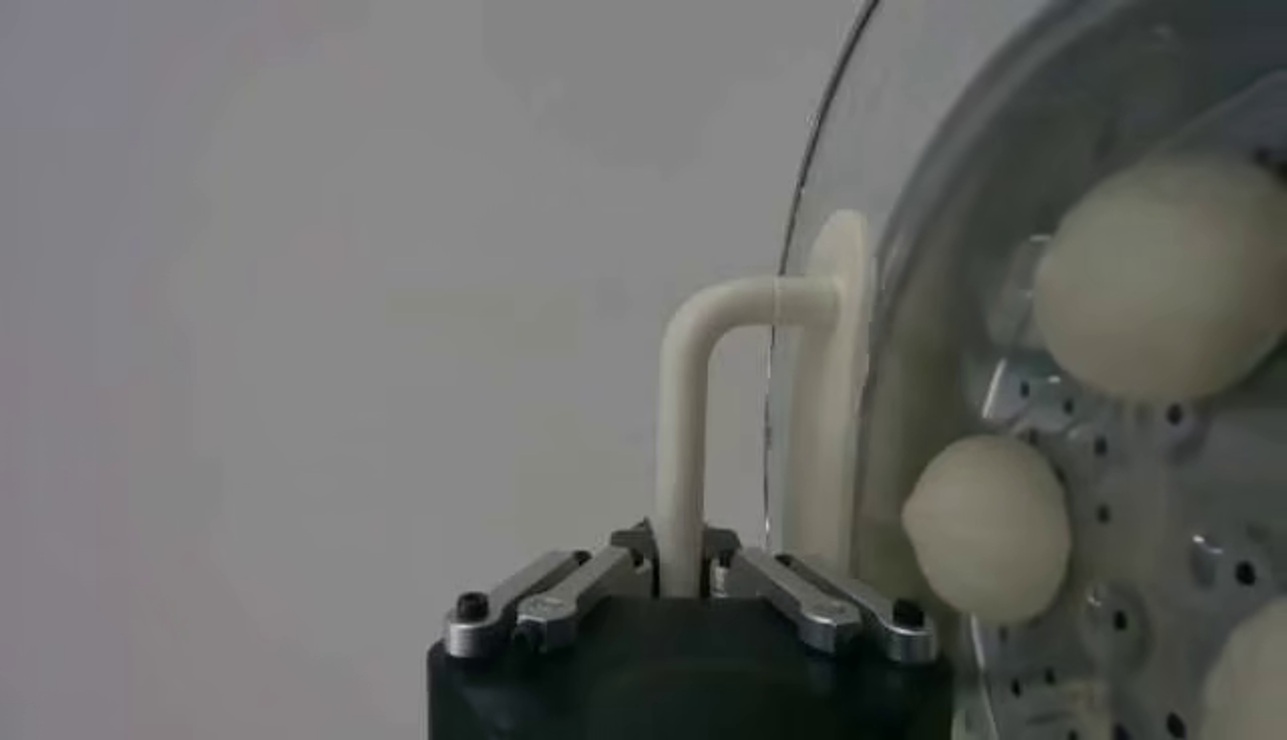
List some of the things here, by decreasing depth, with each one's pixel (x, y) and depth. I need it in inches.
- white steamed bun: [986, 521], 10.3 in
- white steamed bun: [1167, 280], 8.1 in

